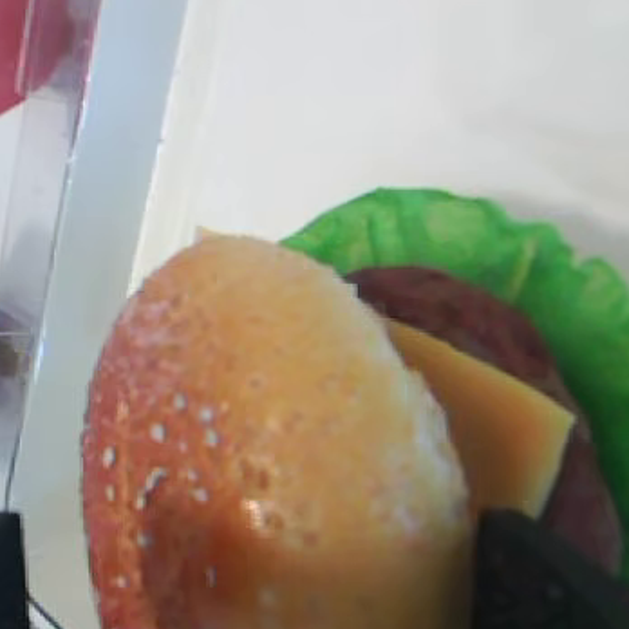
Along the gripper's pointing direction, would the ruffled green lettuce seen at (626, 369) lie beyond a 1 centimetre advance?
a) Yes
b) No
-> a)
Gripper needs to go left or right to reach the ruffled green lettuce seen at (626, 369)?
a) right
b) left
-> a)
